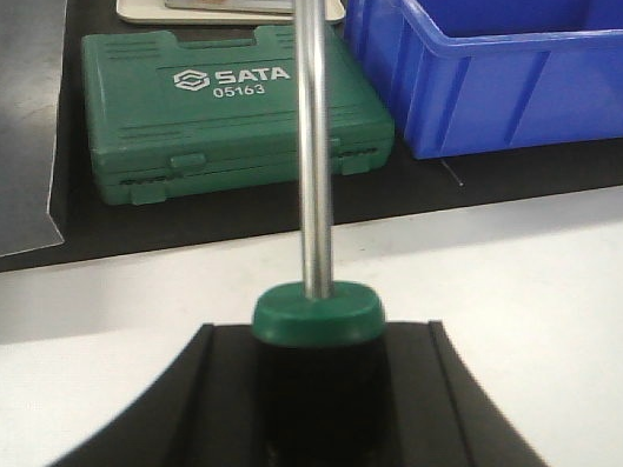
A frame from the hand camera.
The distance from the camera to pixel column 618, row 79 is 719 millimetres.
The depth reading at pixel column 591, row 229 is 738 millimetres.
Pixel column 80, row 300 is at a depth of 599 millimetres.
